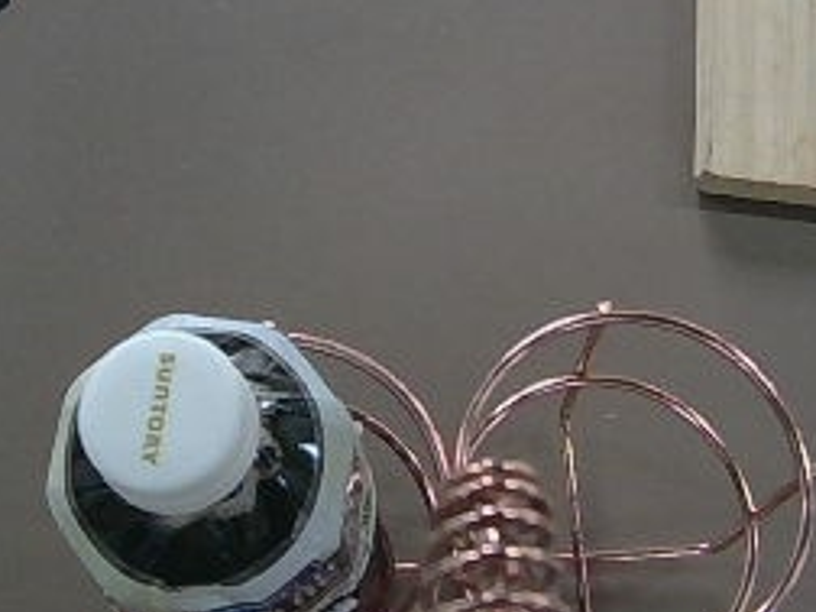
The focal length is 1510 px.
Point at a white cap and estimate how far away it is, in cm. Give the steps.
Location: (170, 419)
Endpoints: (102, 357), (233, 487)
Size in the image = sqrt((233 - 102)^2 + (487 - 357)^2) = 185 px
Real size: about 3.7 cm
Depth = focal length * real size / size in the image = 1510 * 3.7 / 185 = 30.2 cm
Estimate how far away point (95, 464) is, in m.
0.294
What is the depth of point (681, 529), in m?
0.475
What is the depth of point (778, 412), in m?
0.491
